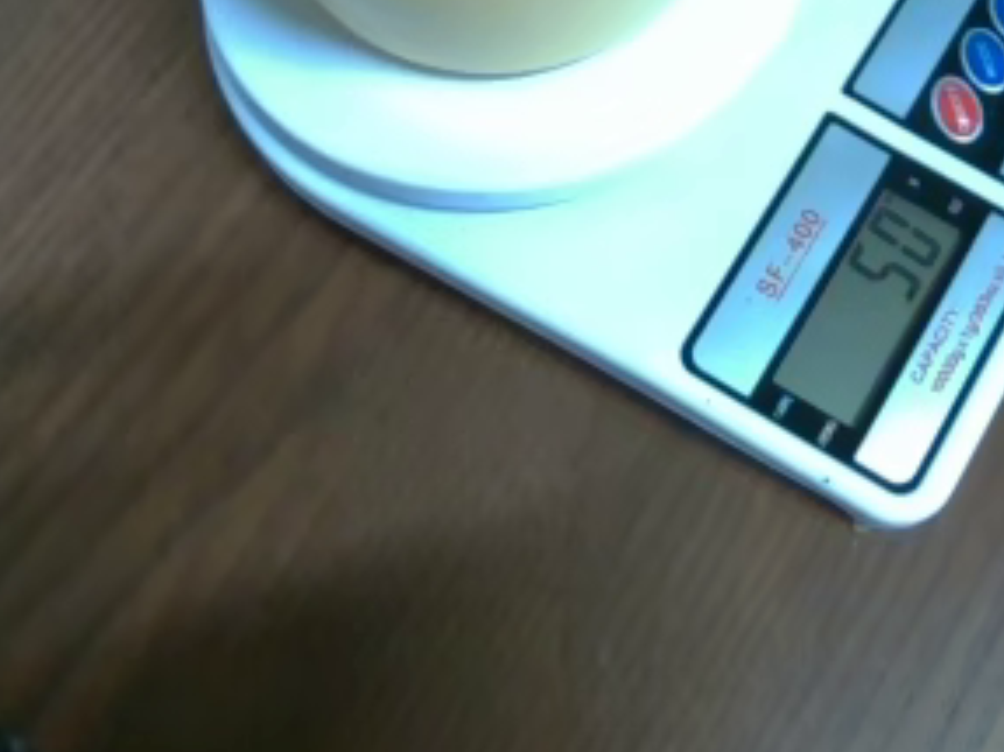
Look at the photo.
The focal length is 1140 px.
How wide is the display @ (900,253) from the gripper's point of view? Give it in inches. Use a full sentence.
The display @ (900,253) is roughly 0.7 inches across.
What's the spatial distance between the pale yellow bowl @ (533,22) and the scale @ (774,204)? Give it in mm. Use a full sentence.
Going straight from the pale yellow bowl @ (533,22) to the scale @ (774,204) covers 67 millimetres.
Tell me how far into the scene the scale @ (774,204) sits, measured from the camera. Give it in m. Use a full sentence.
The z-distance from the camera to the scale @ (774,204) is 0.247 metres.
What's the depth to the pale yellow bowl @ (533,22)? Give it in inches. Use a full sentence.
Seen from the camera, the pale yellow bowl @ (533,22) lies at a depth of 8.4 inches.
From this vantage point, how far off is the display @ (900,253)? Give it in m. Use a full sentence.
Seen from the camera, the display @ (900,253) lies at a depth of 0.243 metres.
